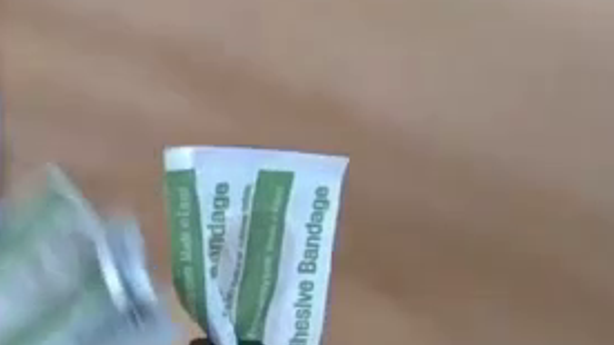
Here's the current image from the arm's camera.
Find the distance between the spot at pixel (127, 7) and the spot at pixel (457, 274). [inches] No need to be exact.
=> About 4 in.
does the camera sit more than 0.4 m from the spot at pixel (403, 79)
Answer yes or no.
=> No.
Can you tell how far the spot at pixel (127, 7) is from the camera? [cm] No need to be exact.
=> About 16 cm.
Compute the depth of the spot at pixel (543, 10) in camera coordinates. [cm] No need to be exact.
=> About 16 cm.
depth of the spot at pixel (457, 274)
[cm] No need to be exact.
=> About 17 cm.
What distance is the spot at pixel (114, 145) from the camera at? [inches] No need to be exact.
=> About 6 in.
